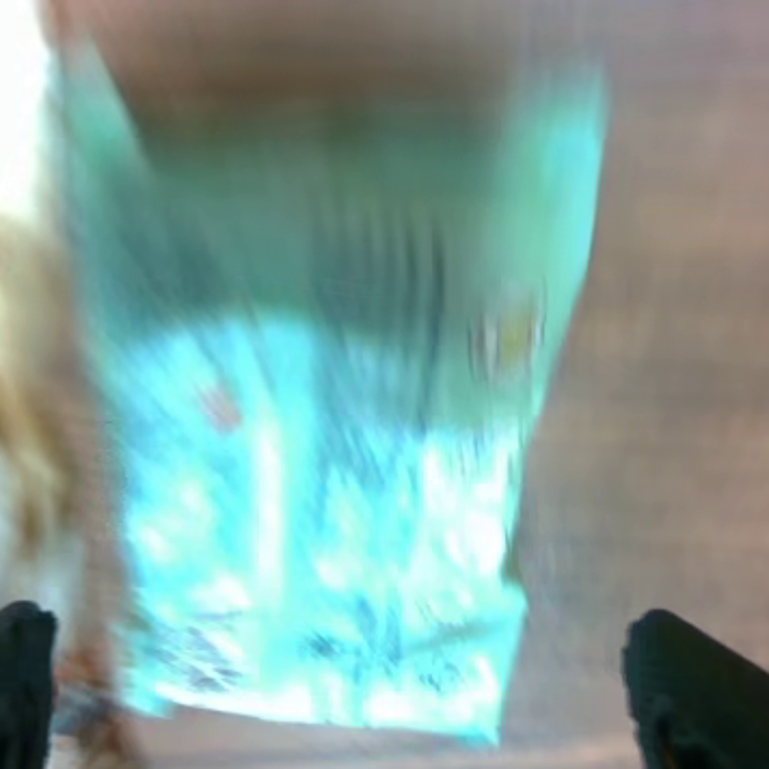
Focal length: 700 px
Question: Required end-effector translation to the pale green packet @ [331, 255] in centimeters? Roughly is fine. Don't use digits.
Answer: Zero centimetres to the left, then four centimetres up, then five centimetres forward.

